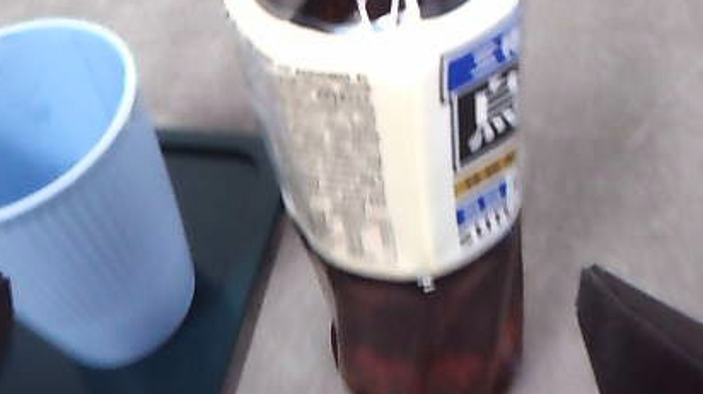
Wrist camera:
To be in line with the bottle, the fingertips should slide 1.8 cm right.
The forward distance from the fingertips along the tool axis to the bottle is 3.2 cm.
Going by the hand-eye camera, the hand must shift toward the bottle up.
